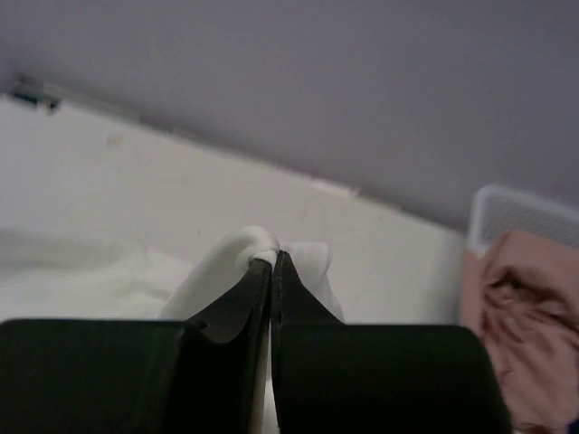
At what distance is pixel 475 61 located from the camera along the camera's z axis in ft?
1.36

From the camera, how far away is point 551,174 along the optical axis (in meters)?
0.49

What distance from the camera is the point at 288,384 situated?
0.03m

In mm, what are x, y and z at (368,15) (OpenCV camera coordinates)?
(94, -246, 418)

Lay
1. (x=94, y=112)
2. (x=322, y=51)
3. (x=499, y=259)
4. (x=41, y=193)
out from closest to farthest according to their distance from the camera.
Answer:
(x=499, y=259) < (x=322, y=51) < (x=41, y=193) < (x=94, y=112)

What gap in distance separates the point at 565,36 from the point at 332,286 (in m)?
0.40

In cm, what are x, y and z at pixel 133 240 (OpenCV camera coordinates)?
(-24.1, 2.8, 54.3)

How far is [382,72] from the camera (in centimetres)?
46.7

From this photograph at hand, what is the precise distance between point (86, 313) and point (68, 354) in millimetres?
521

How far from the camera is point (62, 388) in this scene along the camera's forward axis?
3.0cm

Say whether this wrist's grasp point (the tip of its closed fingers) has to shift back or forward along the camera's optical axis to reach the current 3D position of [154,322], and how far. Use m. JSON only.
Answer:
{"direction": "back", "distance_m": 0.115}

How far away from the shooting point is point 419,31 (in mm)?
411

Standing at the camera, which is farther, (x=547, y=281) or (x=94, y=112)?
(x=94, y=112)

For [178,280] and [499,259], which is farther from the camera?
[178,280]

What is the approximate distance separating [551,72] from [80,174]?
2.285 feet

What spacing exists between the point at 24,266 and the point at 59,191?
0.14 m

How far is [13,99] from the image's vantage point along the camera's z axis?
70.0 centimetres

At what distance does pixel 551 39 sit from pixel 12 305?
0.73 m

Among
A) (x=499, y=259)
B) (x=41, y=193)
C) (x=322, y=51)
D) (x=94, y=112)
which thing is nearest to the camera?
(x=499, y=259)

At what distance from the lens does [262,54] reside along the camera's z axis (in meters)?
0.51

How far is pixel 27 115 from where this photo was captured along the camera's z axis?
2.225 feet

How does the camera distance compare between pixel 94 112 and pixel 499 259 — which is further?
pixel 94 112

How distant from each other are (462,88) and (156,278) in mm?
486

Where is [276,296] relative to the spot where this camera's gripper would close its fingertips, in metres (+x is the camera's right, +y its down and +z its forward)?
(0.003, 0.004, -0.052)

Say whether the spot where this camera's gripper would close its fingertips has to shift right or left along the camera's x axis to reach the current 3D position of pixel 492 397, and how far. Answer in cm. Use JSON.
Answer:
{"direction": "right", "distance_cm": 2.4}

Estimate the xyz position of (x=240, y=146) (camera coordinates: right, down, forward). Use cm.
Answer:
(-9.4, -14.4, 67.4)

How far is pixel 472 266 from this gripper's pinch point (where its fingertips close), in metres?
0.38
